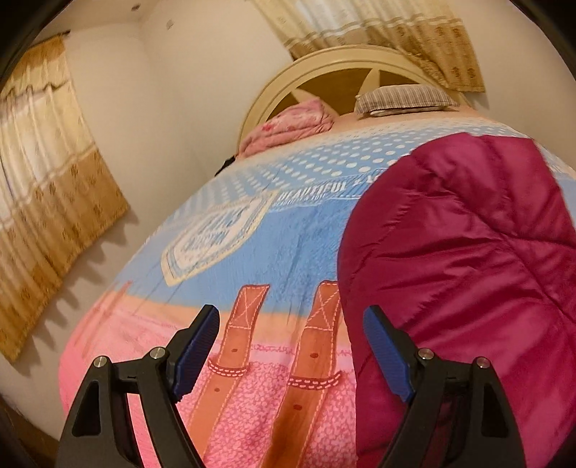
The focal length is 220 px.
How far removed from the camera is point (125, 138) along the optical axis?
1.18 meters

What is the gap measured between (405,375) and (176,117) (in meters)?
2.28

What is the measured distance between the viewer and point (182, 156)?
5.617 feet

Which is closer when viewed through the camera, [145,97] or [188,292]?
[188,292]

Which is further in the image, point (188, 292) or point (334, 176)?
point (334, 176)

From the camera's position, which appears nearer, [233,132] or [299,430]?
[299,430]

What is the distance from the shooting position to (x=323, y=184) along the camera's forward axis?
1.612 feet

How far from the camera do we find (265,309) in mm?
267

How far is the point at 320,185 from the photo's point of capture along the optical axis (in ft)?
1.62

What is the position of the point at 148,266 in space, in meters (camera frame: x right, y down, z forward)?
(-0.384, 0.051, 0.516)

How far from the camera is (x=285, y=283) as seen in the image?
290mm

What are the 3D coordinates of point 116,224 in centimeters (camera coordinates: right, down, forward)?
(-118.5, -16.0, 117.3)

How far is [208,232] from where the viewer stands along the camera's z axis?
0.52m

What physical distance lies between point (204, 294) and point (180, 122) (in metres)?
2.03

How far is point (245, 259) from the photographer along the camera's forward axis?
363 mm

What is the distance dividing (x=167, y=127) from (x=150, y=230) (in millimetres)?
937

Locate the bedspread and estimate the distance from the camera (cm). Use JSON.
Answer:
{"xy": [288, 237], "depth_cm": 36.6}

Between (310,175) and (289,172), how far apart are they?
0.371ft
